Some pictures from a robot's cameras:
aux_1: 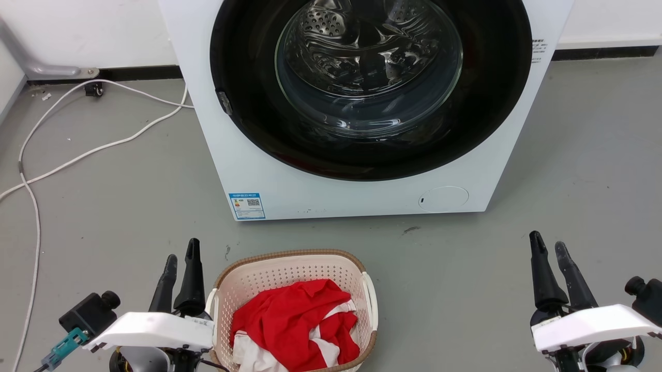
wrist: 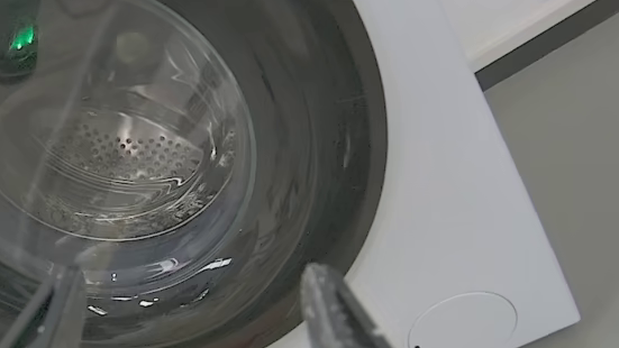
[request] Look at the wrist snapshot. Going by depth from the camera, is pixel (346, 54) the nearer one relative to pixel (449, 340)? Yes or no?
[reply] Yes.
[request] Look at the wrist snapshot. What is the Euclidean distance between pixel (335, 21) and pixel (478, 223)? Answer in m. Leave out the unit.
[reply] 0.276
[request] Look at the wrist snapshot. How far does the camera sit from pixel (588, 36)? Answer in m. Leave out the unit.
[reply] 1.184
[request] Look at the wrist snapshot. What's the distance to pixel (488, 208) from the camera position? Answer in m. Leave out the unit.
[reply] 0.581
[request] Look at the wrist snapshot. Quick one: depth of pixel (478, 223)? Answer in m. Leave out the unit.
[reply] 0.587
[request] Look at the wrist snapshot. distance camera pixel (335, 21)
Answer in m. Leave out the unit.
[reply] 0.410
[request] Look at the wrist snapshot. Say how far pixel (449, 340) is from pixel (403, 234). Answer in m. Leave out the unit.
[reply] 0.170
